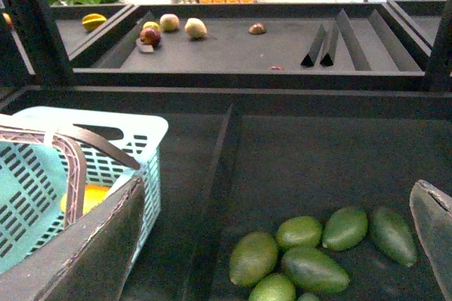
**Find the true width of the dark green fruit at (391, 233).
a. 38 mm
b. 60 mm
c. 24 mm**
b. 60 mm

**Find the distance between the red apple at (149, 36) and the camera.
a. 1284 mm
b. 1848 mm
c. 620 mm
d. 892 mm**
a. 1284 mm

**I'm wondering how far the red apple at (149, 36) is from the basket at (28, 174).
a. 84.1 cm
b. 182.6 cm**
a. 84.1 cm

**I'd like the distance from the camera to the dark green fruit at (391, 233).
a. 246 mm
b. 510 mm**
b. 510 mm

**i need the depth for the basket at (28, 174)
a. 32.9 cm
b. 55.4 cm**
b. 55.4 cm

